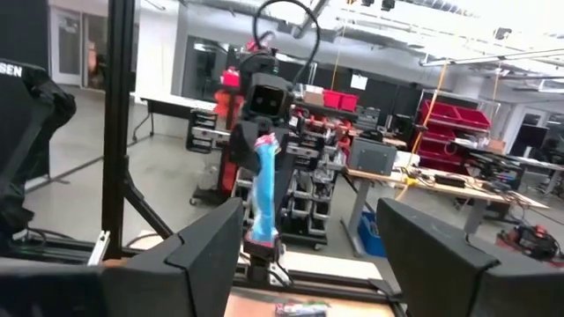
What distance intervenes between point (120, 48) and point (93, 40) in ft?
16.619

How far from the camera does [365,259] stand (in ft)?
8.252

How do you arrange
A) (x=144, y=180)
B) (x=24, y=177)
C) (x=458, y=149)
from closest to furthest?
(x=24, y=177), (x=144, y=180), (x=458, y=149)

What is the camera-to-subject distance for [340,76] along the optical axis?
5087mm

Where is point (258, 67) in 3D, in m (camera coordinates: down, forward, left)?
(-0.133, 0.408, 0.036)

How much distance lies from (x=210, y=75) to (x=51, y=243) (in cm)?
472.6

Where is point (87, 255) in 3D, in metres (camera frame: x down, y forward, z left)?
(0.239, 0.702, 0.488)

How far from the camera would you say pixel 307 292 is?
736 millimetres

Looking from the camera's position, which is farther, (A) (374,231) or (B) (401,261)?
(A) (374,231)

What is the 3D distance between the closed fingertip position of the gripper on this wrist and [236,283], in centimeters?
69.3

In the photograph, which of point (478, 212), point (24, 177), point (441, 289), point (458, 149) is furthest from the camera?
point (458, 149)

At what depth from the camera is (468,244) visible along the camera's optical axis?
0.068 meters

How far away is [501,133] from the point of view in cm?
507.4

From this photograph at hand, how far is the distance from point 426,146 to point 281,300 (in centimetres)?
504.1

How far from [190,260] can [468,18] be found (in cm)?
569.2

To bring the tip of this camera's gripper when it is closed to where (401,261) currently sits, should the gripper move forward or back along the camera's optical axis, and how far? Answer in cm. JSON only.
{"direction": "back", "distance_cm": 2.1}

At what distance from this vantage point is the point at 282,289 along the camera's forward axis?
0.729 metres

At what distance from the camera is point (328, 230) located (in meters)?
2.892

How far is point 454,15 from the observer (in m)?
4.446

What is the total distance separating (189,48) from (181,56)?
0.209m

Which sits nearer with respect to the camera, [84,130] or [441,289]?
[441,289]

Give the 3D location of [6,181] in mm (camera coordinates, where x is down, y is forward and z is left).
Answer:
(49, 637, 625)

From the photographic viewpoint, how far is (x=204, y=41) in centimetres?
499.7

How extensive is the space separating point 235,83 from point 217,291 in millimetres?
2712

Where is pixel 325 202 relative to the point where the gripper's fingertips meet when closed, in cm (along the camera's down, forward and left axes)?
(34.7, 236.5, -35.5)

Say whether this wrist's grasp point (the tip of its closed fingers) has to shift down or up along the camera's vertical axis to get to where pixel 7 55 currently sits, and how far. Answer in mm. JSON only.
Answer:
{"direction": "up", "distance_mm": 807}

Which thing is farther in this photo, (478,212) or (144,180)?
(144,180)
